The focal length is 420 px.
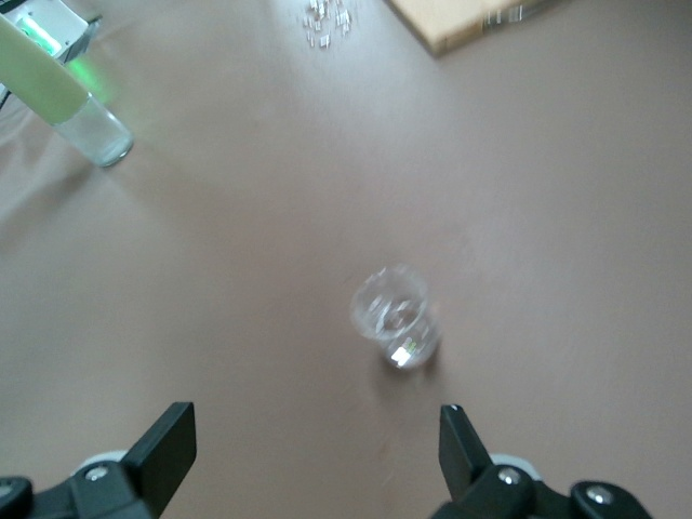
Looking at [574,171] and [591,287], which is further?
[574,171]

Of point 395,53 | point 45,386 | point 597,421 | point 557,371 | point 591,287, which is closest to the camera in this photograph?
point 597,421

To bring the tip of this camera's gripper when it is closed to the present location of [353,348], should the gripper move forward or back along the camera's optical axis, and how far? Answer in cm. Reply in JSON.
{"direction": "forward", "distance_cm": 15.8}

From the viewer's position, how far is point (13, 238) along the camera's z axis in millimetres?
604

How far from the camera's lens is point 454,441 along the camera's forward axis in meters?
0.128

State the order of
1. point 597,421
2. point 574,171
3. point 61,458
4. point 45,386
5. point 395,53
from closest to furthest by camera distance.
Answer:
1. point 597,421
2. point 574,171
3. point 61,458
4. point 45,386
5. point 395,53

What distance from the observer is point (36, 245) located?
57.1cm

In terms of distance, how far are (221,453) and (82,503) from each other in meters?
0.239

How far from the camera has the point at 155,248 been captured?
1.558 ft

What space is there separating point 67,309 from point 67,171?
0.995ft

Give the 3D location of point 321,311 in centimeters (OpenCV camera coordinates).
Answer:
(-2.3, 4.2, 34.9)

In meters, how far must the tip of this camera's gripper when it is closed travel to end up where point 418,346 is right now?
0.149

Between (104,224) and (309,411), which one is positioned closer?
(309,411)

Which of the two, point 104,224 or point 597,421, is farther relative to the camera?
point 104,224

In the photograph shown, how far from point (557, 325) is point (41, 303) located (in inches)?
21.69

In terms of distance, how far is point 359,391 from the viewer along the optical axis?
0.989 ft

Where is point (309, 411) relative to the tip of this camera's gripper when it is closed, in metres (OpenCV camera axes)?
(-0.018, 0.051, 0.143)

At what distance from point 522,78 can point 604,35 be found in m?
0.087

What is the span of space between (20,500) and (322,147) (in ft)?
1.358

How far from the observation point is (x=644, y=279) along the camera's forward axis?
274 millimetres

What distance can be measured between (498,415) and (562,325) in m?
0.074

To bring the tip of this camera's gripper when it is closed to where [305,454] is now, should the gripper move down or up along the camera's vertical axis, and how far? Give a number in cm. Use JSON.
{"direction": "down", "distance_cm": 7.5}

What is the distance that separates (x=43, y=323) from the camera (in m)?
0.473

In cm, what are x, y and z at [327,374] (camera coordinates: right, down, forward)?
(-1.6, 8.6, 31.8)

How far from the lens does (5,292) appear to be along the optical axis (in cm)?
53.4

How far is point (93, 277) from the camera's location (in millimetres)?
487

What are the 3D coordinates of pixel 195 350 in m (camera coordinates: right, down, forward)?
(-0.138, 0.080, 0.375)
